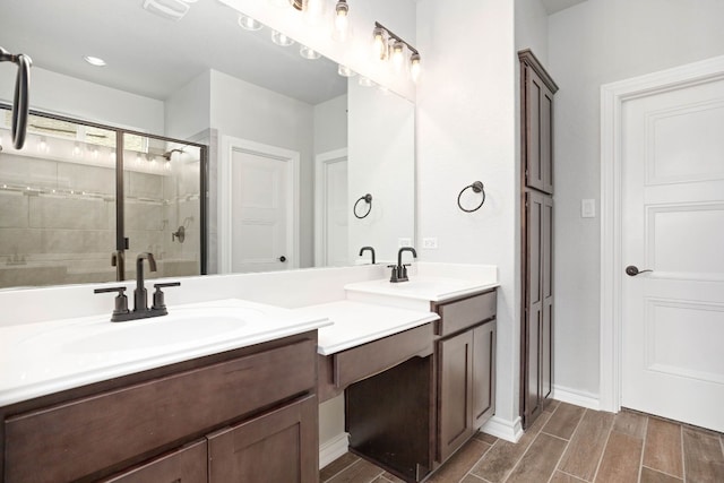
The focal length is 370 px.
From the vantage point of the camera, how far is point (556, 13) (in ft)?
8.43

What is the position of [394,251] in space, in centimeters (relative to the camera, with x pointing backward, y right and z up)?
(-230, 20, -6)

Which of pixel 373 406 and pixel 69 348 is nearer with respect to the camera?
pixel 69 348

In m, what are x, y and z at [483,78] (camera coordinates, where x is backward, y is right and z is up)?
(-2.13, 0.70, 0.93)

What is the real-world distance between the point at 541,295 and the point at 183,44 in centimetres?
226

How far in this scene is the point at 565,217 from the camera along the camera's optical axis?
253 centimetres

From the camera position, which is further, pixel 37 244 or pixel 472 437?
pixel 472 437

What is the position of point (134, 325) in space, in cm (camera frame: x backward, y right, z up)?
(-104, -64, -24)

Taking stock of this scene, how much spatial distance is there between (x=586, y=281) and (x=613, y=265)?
0.61ft

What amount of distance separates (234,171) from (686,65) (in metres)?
2.56

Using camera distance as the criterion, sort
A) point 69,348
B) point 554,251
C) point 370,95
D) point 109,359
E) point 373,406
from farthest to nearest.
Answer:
point 554,251
point 370,95
point 373,406
point 69,348
point 109,359

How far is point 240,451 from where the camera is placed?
2.91ft

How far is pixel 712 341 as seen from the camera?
212 cm

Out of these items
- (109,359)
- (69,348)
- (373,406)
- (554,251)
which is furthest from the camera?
(554,251)

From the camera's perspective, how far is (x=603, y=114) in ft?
7.78

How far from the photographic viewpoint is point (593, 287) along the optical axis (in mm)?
2418

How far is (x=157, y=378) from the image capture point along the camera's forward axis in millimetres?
762

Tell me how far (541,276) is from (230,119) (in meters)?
1.96

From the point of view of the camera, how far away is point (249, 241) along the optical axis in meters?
1.54

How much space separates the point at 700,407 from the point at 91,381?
293 centimetres

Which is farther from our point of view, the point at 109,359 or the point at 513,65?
the point at 513,65

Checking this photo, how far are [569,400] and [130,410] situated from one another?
2.64 metres

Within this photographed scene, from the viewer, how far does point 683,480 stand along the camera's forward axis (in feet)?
5.49
